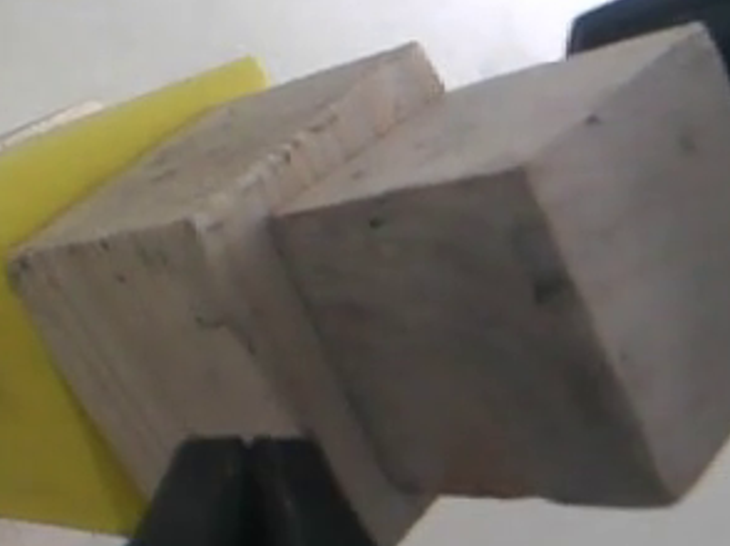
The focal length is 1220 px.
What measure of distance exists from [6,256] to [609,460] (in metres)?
0.091

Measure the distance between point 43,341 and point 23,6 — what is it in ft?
0.618

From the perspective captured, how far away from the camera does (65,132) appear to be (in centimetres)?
18.6

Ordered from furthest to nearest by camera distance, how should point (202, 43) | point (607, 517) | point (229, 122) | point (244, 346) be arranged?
point (607, 517) > point (202, 43) > point (229, 122) > point (244, 346)

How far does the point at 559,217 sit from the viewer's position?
0.394 ft

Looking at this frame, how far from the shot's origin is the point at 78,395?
178 mm

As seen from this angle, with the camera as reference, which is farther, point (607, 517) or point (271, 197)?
point (607, 517)

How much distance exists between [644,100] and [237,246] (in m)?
0.048

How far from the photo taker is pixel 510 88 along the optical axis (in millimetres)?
149

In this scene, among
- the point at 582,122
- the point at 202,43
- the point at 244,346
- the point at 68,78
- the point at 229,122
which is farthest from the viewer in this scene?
the point at 202,43

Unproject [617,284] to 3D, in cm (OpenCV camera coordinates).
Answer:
(2.5, 0.1, 12.5)

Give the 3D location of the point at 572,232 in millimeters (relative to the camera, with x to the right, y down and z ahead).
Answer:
(20, -4, 121)

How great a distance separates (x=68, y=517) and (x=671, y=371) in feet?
0.348

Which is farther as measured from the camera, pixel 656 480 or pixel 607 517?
pixel 607 517

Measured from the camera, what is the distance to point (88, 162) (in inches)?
7.30

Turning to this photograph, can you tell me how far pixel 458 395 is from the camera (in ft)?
0.455

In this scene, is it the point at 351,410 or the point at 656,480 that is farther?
the point at 351,410

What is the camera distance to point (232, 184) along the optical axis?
14.4cm

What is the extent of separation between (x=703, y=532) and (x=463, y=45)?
0.228 metres

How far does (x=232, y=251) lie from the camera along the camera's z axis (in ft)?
0.466

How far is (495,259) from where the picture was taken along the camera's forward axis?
12.5 centimetres

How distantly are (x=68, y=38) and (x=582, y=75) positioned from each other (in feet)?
0.782

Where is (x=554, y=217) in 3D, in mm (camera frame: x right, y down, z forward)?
(18, -5, 120)
